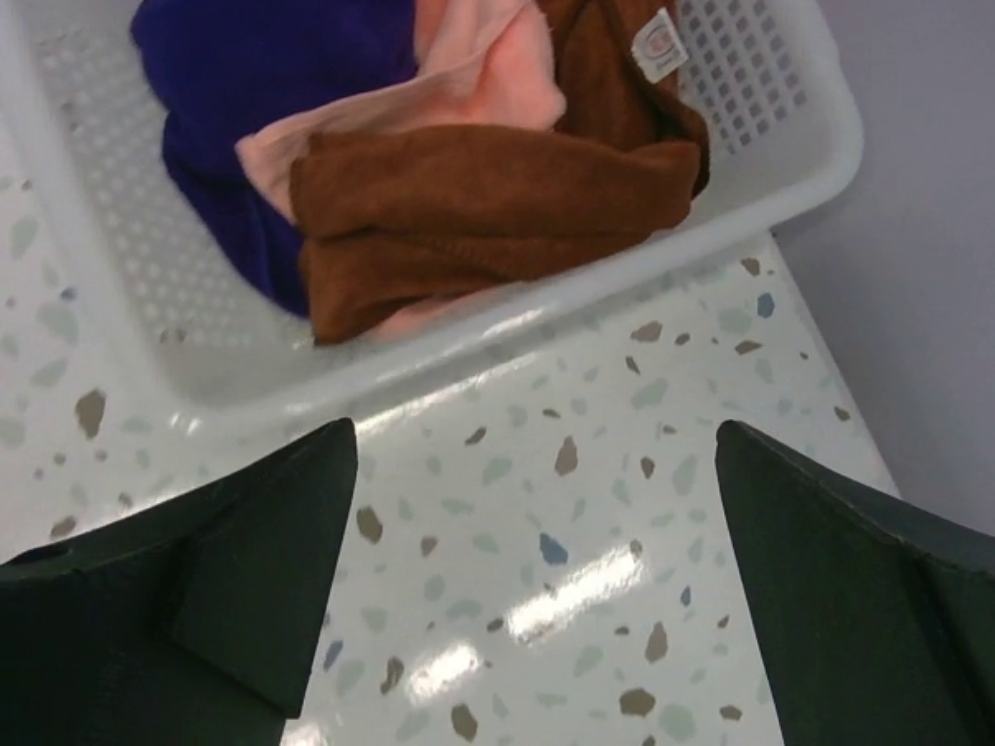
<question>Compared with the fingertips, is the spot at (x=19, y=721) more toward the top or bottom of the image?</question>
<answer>bottom</answer>
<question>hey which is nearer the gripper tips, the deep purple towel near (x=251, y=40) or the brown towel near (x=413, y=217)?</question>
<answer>brown towel</answer>
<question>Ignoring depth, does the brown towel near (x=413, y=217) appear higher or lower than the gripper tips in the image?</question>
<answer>higher</answer>
